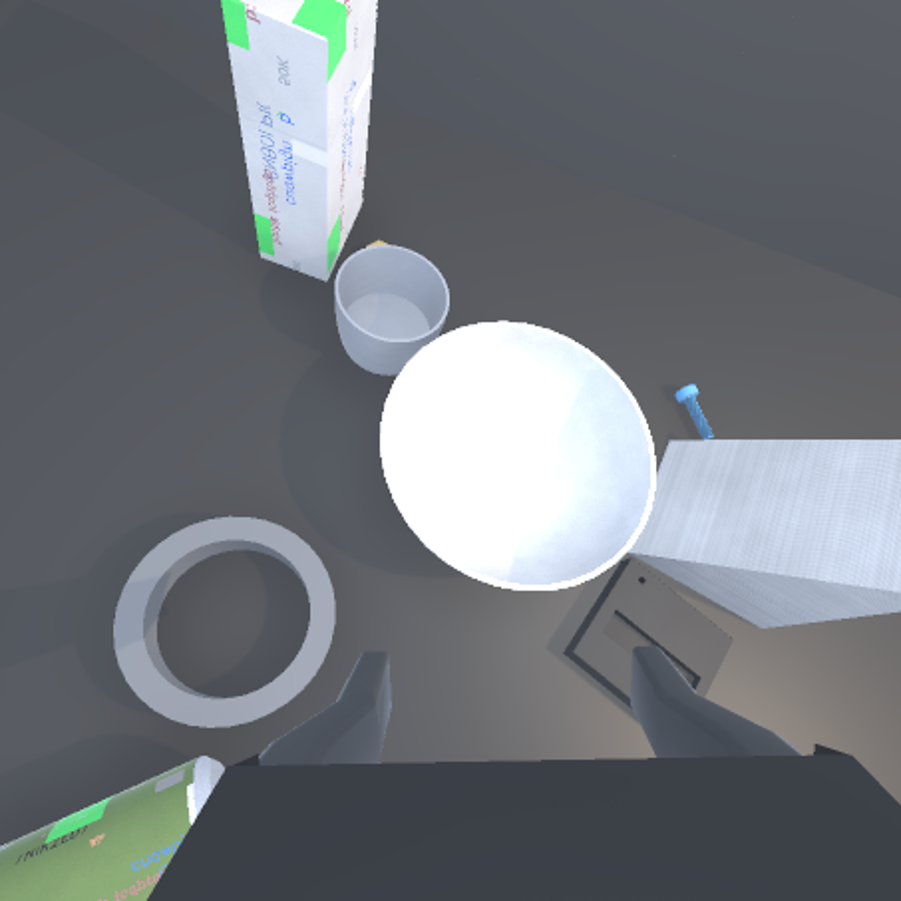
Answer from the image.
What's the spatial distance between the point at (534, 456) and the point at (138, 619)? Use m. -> 0.235
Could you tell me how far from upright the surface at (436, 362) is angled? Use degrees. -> 20
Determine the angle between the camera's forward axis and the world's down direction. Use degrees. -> 25
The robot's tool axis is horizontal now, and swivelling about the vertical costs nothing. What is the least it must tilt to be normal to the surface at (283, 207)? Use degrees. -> 0
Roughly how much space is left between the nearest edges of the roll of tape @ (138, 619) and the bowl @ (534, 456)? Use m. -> 0.049
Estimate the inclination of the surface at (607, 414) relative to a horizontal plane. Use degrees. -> 65
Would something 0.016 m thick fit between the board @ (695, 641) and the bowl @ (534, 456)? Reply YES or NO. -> YES
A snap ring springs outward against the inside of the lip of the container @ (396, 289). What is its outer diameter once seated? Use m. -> 0.063
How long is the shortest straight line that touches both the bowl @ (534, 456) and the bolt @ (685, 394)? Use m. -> 0.081
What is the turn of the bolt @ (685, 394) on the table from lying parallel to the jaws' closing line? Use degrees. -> 70
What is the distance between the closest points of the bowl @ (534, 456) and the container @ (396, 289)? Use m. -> 0.009
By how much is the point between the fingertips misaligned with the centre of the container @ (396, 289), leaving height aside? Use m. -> 0.216
